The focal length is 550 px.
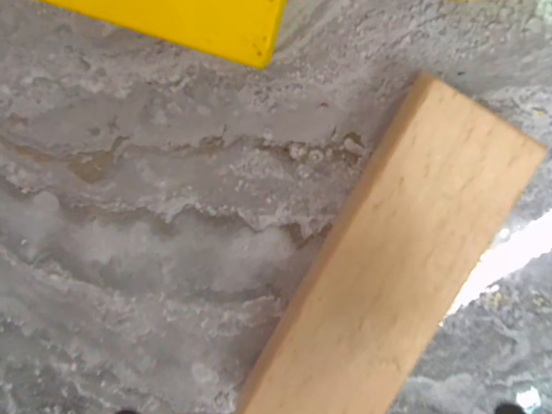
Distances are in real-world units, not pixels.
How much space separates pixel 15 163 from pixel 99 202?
21 millimetres

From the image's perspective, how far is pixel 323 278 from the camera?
12.5 centimetres

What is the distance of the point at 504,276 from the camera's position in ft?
0.448

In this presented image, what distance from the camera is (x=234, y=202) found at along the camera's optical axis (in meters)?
0.135

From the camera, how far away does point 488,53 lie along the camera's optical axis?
0.120 metres

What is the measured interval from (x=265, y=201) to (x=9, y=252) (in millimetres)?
63

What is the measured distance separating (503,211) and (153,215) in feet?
0.267

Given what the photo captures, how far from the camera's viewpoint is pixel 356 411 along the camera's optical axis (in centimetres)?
13.5

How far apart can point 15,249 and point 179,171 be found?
44 millimetres

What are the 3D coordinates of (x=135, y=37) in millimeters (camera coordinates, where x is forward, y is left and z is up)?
(124, 32, 37)

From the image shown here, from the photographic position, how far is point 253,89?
0.414 feet

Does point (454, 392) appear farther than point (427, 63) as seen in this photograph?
Yes

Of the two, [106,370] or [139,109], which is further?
[106,370]

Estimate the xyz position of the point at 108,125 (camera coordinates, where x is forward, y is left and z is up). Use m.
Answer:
(0.131, 0.039, 0.019)

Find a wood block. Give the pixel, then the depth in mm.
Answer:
(388, 275), 124 mm

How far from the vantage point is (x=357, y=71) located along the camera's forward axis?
12.3cm

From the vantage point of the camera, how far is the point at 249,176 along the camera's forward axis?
0.436 ft
